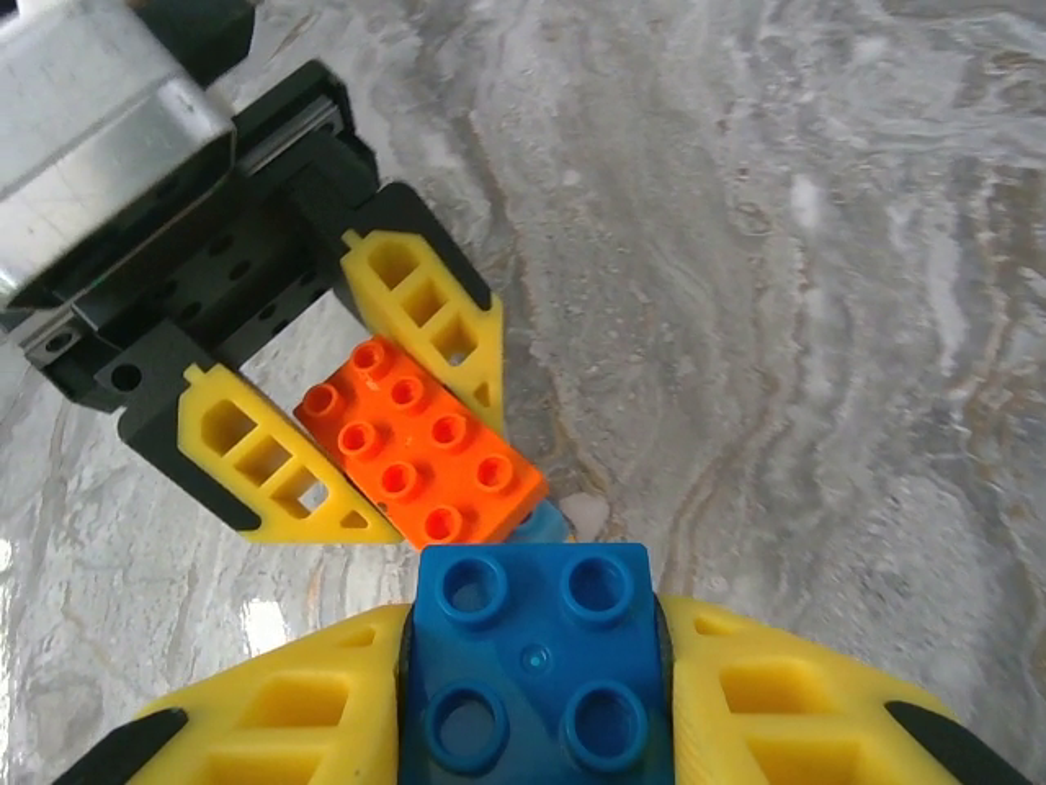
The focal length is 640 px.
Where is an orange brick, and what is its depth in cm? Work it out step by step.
Position in the image: (448, 481)
Edge pixels: (371, 501), (462, 406)
Size in the image = √((462 - 371)² + (501 - 406)²) = 132 px
Actual size ≈ 3.1 cm
Depth = focal length × actual size / size in the image = 640 × 3.1 / 132 = 15.0 cm
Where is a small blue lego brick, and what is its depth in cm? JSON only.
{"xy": [535, 679], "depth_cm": 7.7}
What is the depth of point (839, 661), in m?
0.07
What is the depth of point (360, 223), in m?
0.15
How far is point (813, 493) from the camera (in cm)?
23.3
